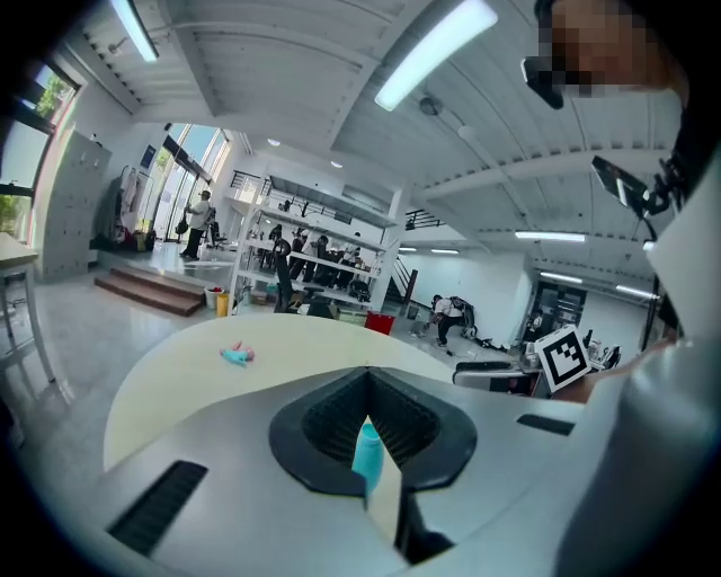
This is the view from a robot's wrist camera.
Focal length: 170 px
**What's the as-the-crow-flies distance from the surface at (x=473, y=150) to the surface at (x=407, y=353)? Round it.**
2.4 meters

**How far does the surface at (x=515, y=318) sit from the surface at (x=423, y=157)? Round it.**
4.8 meters

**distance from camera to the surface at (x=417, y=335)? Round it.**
3.5 meters

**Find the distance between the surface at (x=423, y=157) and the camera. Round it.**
2.0 meters

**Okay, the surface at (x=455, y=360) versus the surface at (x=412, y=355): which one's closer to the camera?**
the surface at (x=412, y=355)

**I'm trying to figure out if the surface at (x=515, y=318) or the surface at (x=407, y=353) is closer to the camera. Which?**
the surface at (x=407, y=353)

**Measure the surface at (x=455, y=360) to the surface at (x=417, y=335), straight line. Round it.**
1.0 meters

